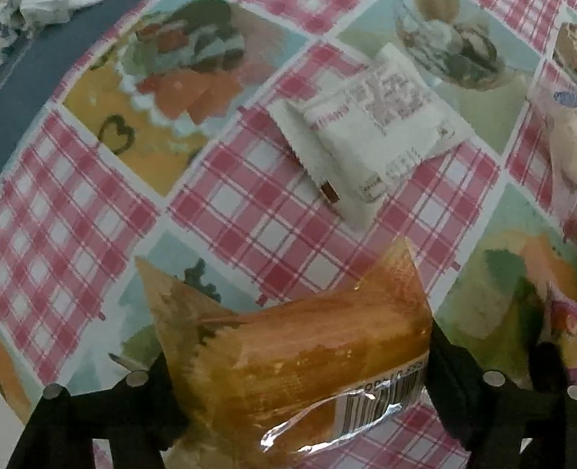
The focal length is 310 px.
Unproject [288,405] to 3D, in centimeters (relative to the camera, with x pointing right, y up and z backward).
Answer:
(-0.1, -4.4, -7.3)

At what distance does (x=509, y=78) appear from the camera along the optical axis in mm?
145

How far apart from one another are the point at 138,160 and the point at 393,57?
142mm

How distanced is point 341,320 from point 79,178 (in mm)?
154

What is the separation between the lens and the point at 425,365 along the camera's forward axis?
88 mm

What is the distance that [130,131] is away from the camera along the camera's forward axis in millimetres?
146

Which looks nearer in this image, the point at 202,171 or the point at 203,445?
the point at 203,445

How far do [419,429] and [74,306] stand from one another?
18.6 cm

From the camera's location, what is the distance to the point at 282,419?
0.073 metres

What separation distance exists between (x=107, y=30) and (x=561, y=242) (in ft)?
1.062

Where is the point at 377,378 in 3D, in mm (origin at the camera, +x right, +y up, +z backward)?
(25, -41, -81)

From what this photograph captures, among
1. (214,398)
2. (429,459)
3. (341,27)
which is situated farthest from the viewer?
(341,27)

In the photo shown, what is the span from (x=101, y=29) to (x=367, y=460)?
0.312m

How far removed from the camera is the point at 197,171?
14.1cm

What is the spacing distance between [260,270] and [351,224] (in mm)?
45

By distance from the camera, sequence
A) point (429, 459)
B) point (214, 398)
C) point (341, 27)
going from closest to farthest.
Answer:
1. point (214, 398)
2. point (429, 459)
3. point (341, 27)

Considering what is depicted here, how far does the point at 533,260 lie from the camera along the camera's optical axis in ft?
0.429

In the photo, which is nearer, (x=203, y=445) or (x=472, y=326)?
(x=203, y=445)

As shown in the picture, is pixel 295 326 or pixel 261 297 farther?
pixel 261 297

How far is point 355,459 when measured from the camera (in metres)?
0.122

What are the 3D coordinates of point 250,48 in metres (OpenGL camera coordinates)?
(-0.023, 0.102, -0.150)

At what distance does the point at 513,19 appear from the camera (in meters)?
0.151

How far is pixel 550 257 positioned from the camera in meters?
0.130
